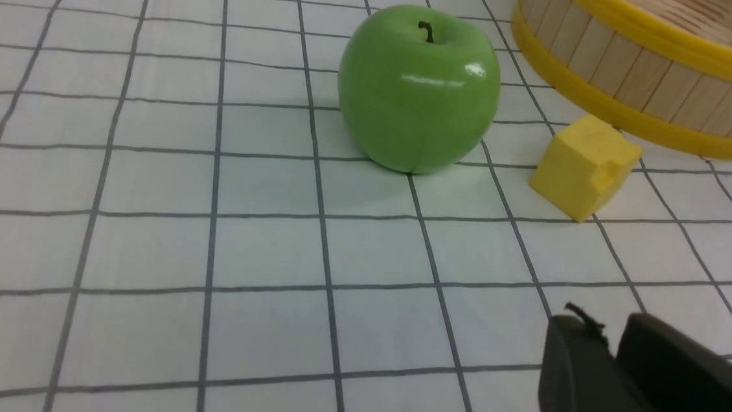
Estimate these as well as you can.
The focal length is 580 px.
Find the distance between the surface at (63, 273) and the camera. (Unit: centimeters) Answer: 23.1
If I'm looking through this camera, how far away is the surface at (714, 234)? (Unit: centimeters) Answer: 31.9
What's the length of the vector from the surface at (621, 400) to the surface at (532, 205)? (Unit: centimeters) Answer: 23.0
